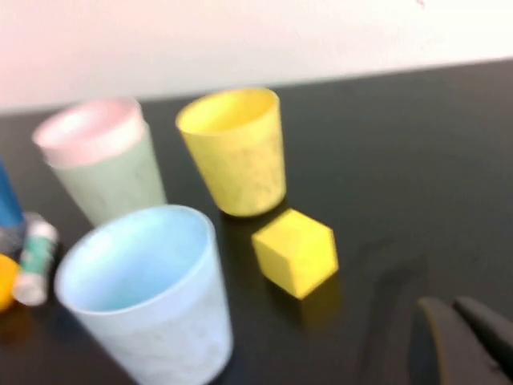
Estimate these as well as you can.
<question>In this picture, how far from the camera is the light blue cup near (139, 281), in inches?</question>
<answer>Roughly 10.7 in.</answer>
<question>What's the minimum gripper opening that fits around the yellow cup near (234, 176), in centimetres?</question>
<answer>The yellow cup near (234, 176): about 6.7 cm.</answer>
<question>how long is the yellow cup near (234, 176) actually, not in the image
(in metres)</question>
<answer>That's around 0.102 m.</answer>
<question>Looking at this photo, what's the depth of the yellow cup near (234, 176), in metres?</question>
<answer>It's roughly 0.355 m from the lens.</answer>
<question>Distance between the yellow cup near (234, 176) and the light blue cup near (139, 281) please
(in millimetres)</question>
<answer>They're about 116 mm apart.</answer>
